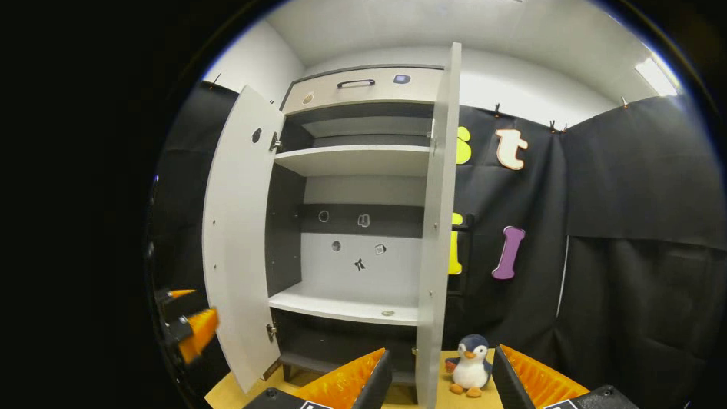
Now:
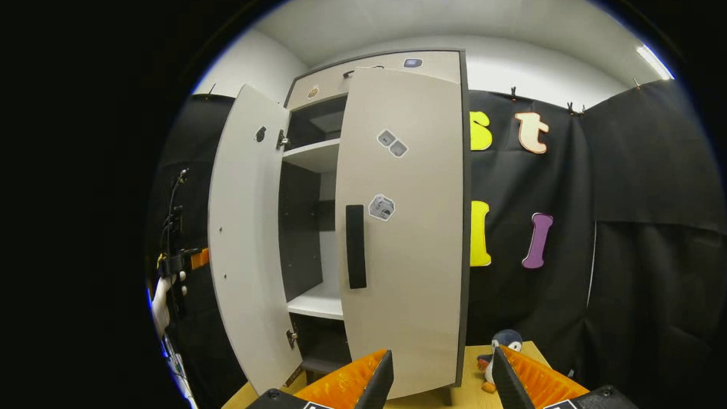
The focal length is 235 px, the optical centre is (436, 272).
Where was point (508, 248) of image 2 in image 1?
[479, 259]
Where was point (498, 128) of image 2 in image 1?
[478, 143]
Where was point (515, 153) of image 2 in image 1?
[492, 168]
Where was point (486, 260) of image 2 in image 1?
[458, 269]
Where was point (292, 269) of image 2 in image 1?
[275, 266]
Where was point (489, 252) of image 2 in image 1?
[461, 262]
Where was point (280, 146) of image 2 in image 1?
[273, 148]
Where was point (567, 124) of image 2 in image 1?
[547, 141]
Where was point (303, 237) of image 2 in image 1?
[287, 236]
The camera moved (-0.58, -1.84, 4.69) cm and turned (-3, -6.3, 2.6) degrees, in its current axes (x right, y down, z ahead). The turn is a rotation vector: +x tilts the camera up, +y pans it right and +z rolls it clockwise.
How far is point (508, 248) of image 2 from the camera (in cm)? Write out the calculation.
Same point in image 1: (479, 259)
Lens distortion: small
Corrected for the turn = (479, 259) rotated by (3, 6.3, -2.6) degrees = (506, 243)
Shift in y = 243 - 248 = -5 px, too small to triangulate
Depth by eye: about 100.7 cm
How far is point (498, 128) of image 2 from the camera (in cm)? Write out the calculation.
Same point in image 1: (478, 143)
Lens distortion: too large to triangulate
Depth by eye: about 87.2 cm
